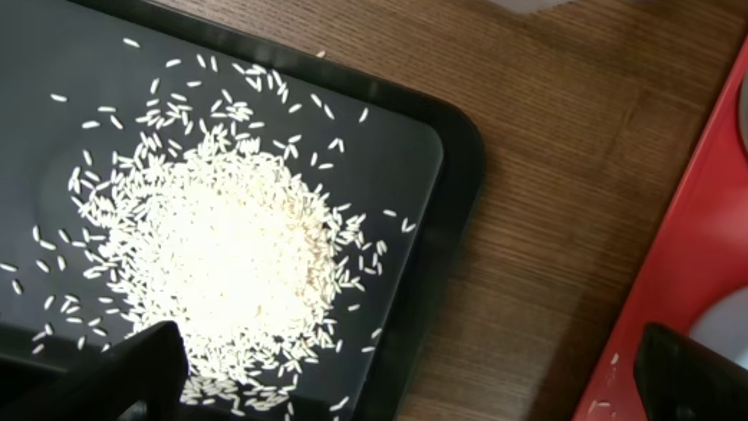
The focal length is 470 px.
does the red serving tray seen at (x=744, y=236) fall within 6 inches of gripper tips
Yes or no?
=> no
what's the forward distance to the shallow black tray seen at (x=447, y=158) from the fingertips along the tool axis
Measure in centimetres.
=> 12.8 centimetres
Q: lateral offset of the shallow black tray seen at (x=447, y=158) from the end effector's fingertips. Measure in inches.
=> 0.6 inches right
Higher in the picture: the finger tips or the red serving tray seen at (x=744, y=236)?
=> the red serving tray seen at (x=744, y=236)
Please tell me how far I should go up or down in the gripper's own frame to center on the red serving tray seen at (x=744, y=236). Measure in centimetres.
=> 5.8 centimetres down
